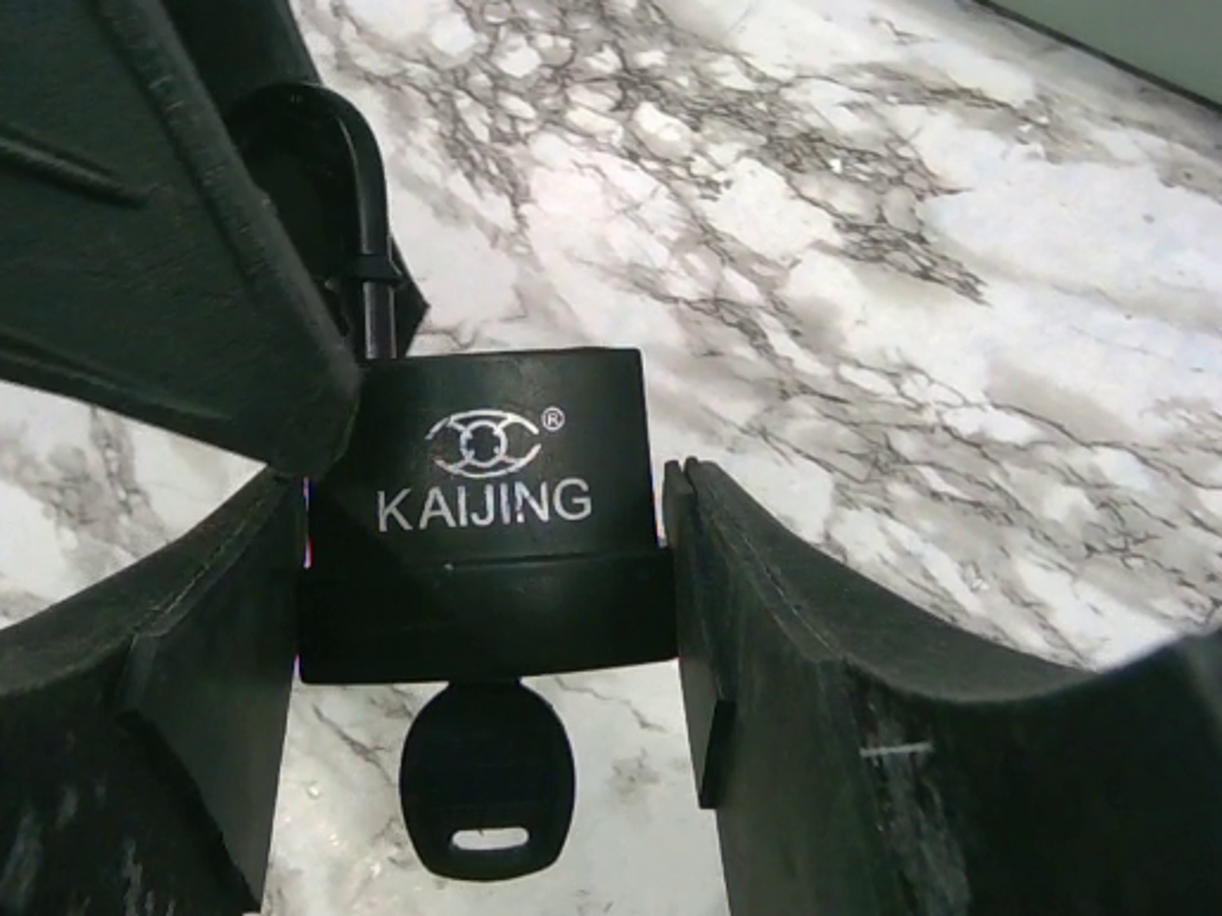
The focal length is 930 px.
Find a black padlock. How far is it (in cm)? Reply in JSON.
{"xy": [480, 523], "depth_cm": 13.3}
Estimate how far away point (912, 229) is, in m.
0.405
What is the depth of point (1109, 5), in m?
0.402
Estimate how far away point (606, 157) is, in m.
0.449
